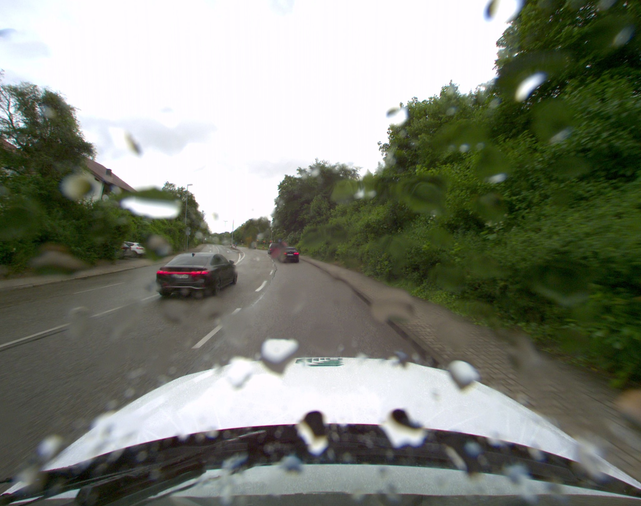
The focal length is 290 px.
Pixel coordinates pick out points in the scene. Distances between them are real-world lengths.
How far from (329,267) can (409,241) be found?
1090 centimetres

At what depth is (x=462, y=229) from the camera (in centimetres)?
781

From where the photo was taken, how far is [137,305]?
769cm

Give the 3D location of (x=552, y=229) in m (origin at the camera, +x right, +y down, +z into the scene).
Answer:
(3.53, -0.36, 4.44)

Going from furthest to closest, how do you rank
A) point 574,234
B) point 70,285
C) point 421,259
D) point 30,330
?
point 70,285 > point 421,259 > point 30,330 > point 574,234

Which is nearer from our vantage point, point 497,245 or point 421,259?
point 497,245

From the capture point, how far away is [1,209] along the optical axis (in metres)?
12.4

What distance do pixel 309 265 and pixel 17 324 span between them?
1854cm

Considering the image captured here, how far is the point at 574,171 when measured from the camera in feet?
17.6

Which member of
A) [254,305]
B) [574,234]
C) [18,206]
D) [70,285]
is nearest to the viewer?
[574,234]

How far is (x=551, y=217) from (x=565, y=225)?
233 millimetres

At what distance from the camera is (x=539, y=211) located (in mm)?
5379

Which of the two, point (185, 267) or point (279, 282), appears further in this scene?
point (279, 282)

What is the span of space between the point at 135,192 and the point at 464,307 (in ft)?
167

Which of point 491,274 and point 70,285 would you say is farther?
point 70,285

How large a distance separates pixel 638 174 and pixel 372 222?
958 cm

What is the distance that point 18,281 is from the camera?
1229 cm

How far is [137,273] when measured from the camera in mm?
7811

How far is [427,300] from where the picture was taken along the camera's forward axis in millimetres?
7851

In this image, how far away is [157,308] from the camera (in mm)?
7577

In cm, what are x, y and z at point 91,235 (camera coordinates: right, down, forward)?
(-1451, -109, 1795)

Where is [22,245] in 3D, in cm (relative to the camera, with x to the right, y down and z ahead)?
(-1424, -38, 1351)

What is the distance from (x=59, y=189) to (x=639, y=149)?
23832 mm
